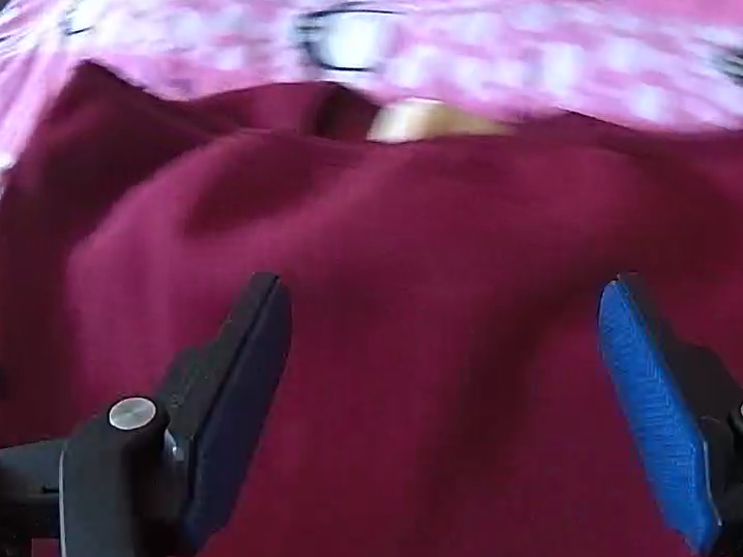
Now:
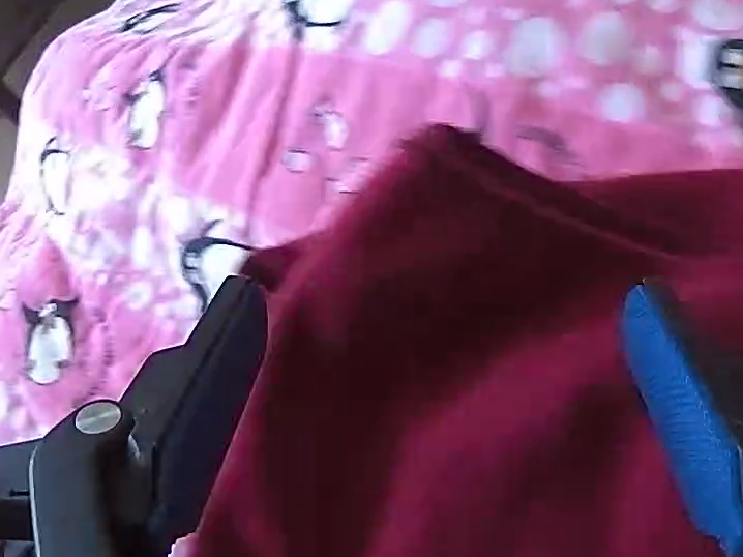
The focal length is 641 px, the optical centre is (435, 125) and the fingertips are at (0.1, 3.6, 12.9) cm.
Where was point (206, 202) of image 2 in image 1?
[0, 158]
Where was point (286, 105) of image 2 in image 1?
[50, 87]
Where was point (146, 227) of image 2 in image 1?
out of view
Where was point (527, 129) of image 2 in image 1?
[173, 80]
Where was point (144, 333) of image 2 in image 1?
out of view
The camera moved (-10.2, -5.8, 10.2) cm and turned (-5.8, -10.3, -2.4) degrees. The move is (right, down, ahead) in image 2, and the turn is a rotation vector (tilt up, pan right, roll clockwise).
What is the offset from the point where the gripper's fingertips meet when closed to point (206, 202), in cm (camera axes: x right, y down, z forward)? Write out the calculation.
Same point in image 1: (0, 158)
Lens distortion: significant, but it mostly cancels in the depth
Corrected for the turn = (0, 158) rotated by (5.8, 10.3, 2.4) degrees = (151, 79)
Disparity in y = 79 - 202 = -123 px
Pixels from centre = 79 - 125 = -46 px
Depth = (focal length * move down - pixels from centre * move ahead) / disparity = (641 * (-5.8) - (-46) * 10.2) / (-123) = (-3717.8 - (-469.2)) / (-123) = -3248.6 / (-123) = 26.4 cm
Right of the camera ≈ -9.9 cm
Down from the camera ≈ 3.3 cm
From the fingertips = (right, down, depth) - fingertips = (-9.9, 3.3, 26.4) - (0.1, 3.6, 12.9) = (-10.0, -0.3, 13.5) cm
Between the fingers? no
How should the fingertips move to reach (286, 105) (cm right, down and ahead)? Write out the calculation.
Same point in image 1: (50, 87)
Lens distortion: too large to triangulate
Depth ≈ 25.8 cm
Right of the camera = (x - centre x) * depth / focal length = (286 - 435) * 25.8 / 641 = -6.0 cm
Down from the camera = (y - centre y) * depth / focal length = (105 - 125) * 25.8 / 641 = -0.8 cm
From the fingertips = (right, down, depth) - fingertips = (-6.0, -0.8, 25.8) - (0.1, 3.6, 12.9) = (-6.1, -4.4, 12.9) cm
Between the fingers? no
